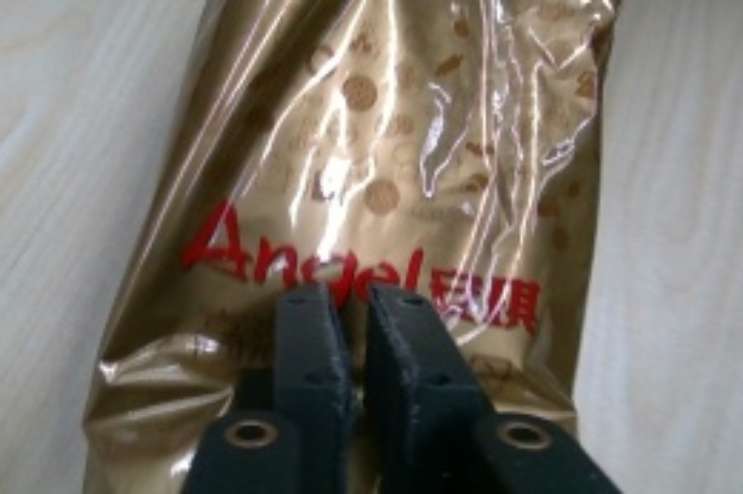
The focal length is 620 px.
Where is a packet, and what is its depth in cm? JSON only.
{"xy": [390, 144], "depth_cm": 10.4}
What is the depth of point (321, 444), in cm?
7.4
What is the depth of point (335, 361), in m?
0.08
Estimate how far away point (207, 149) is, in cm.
10.1
